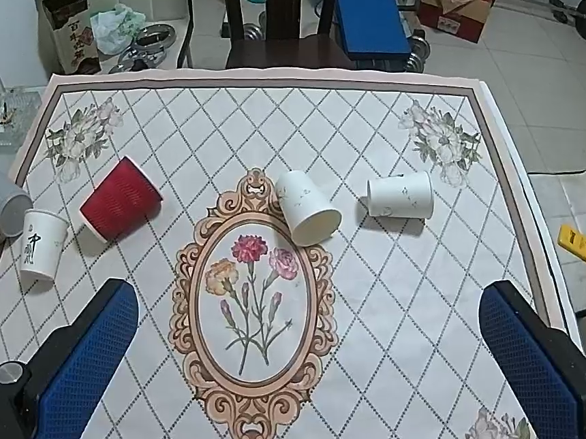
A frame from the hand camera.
If this photo were rotated 180 degrees, which side would the red cup at (123, 201) be on, left or right?
Answer:
right
In a Ken Burns effect going from the printed white cup at (312, 216) to the red cup at (123, 201), does the view drift left or right?
Answer:
left
